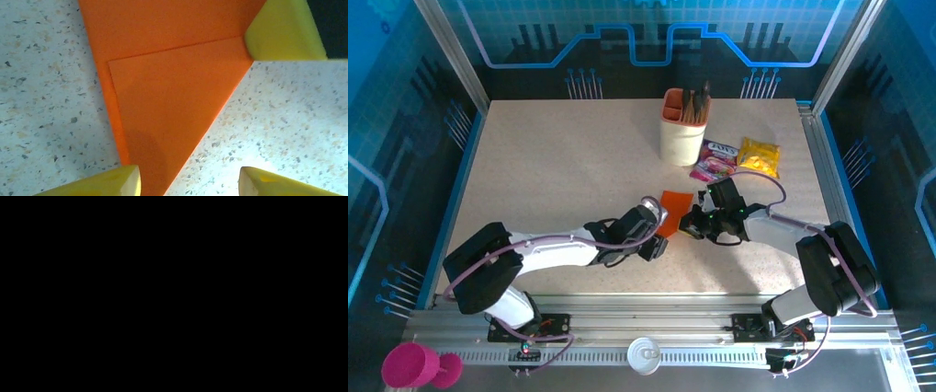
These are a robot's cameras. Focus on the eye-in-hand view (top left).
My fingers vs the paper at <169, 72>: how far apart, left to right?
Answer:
1.1 centimetres to the left
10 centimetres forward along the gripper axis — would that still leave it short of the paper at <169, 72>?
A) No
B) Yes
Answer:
A
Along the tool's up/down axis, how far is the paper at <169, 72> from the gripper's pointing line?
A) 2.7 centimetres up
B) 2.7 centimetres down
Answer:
A
